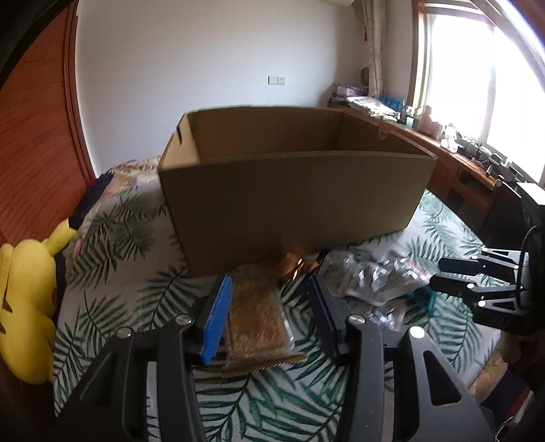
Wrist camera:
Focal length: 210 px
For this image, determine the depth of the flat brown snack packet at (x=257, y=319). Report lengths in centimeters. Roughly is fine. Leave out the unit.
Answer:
15
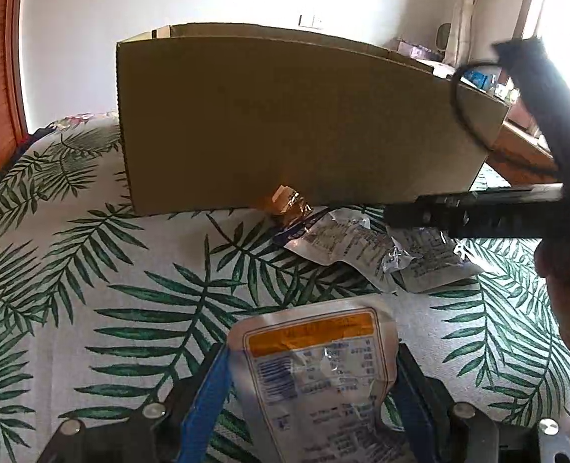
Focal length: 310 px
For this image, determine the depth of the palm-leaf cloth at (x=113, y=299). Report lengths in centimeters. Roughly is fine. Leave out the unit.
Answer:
15
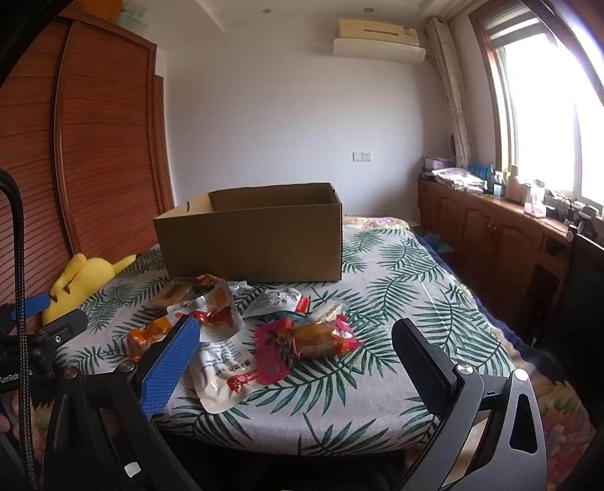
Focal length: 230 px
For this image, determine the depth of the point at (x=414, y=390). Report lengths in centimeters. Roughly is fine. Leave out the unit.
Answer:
16
